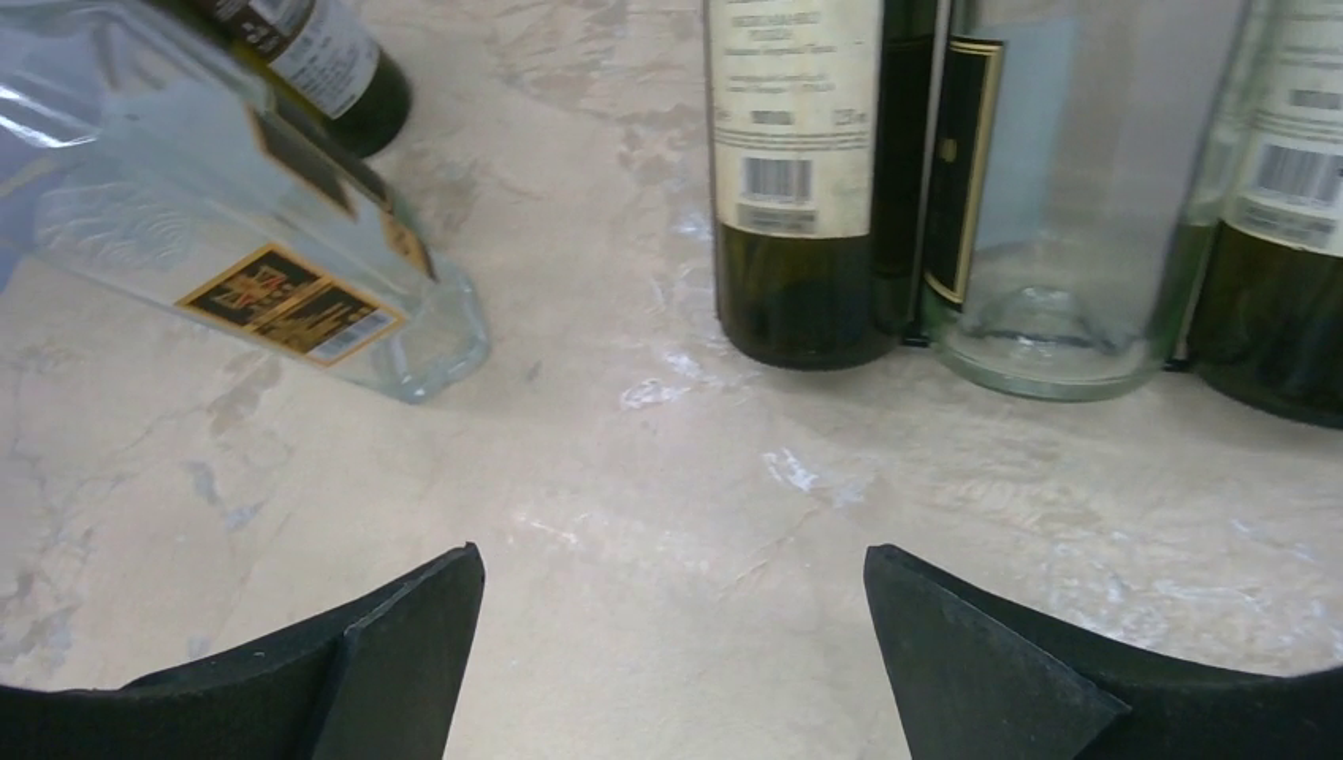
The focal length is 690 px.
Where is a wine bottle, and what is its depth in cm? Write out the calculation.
Location: (1266, 336)
Edges: (1266, 62), (1266, 409)
Apparent span = 409 - 62 = 347 px
True span ≈ 9.9 cm
Depth = focal length · true span / apparent span = 690 · 9.9 / 347 = 19.7 cm
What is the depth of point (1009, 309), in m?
0.22
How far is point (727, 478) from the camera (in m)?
0.30
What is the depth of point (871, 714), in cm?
25.6
